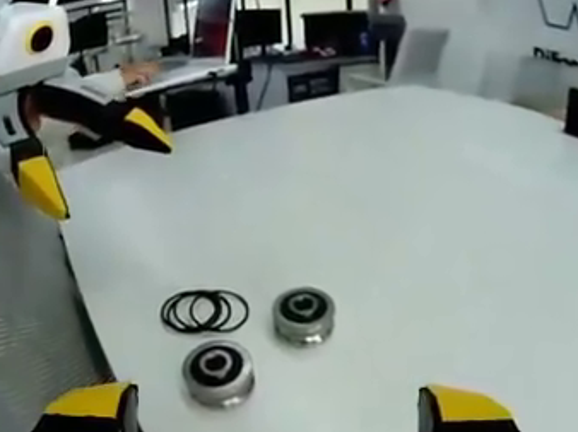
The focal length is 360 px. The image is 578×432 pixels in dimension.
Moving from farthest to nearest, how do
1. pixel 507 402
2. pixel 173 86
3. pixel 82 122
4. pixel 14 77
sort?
pixel 173 86 > pixel 82 122 > pixel 14 77 > pixel 507 402

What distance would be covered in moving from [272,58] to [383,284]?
2.297 metres

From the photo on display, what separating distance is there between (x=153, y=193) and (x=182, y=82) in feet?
1.294

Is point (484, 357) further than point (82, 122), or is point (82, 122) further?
point (82, 122)

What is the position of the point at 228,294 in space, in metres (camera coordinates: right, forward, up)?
(-0.047, 0.276, -0.062)

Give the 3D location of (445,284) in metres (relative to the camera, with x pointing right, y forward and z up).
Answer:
(0.128, 0.274, -0.056)

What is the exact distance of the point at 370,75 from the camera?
235.2 cm

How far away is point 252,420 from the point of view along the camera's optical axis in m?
0.179

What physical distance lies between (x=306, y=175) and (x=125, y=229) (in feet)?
0.785

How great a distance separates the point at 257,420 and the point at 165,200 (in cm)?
31.5

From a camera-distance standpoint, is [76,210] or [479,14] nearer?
[76,210]

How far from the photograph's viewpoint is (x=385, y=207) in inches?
15.35

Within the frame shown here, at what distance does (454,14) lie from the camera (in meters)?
2.025

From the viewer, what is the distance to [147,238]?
0.352 metres

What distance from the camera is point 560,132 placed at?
700 mm

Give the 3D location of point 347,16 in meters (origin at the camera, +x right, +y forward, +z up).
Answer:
(0.556, 2.948, 1.842)

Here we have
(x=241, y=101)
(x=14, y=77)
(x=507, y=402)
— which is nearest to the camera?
(x=507, y=402)

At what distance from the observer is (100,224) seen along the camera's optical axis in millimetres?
382

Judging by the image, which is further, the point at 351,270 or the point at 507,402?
the point at 351,270

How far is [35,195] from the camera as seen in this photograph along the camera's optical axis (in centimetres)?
19.1

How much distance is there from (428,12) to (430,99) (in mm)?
1727

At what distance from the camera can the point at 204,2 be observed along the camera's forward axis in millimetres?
900

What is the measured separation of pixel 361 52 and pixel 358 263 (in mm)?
2529
